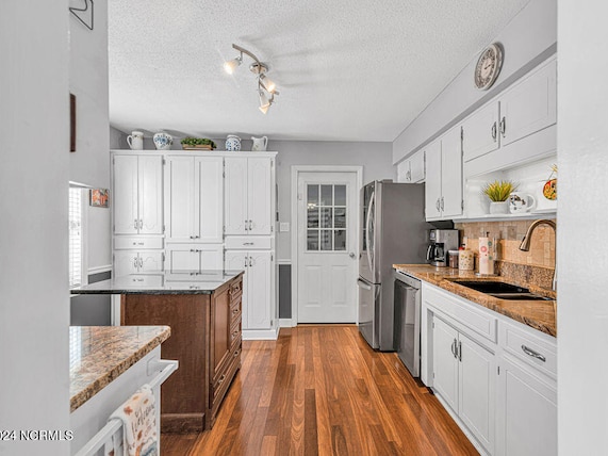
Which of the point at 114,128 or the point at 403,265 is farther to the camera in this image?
the point at 114,128

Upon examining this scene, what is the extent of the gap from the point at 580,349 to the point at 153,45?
269cm

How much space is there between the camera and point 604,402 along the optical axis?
1.44ft

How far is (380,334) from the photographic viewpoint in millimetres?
3642

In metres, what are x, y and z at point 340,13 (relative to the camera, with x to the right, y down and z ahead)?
(0.20, -1.19, 1.96)

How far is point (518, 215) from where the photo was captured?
2258mm

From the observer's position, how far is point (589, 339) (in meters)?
0.47

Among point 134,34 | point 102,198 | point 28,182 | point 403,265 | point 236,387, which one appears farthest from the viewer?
point 102,198

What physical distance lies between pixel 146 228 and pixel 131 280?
1743 millimetres

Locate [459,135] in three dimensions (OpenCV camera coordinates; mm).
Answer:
(1229, -727, 2757)

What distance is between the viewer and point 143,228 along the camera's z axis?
4.23 meters

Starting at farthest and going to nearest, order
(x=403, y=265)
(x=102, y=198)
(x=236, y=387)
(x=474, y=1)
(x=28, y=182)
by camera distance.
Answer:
1. (x=102, y=198)
2. (x=403, y=265)
3. (x=236, y=387)
4. (x=474, y=1)
5. (x=28, y=182)

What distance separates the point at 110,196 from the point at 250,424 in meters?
3.14

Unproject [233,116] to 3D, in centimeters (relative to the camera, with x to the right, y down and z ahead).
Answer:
(-74, -118, 380)

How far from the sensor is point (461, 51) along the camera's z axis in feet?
7.65

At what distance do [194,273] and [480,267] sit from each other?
93.6 inches

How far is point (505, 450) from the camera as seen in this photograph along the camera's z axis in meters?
1.63

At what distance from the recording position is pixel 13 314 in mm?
443

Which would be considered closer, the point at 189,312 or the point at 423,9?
the point at 423,9

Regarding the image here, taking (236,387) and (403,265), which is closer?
(236,387)

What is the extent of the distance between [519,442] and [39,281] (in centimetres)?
187

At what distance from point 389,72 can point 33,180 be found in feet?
8.77

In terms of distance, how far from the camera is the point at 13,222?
17.5 inches
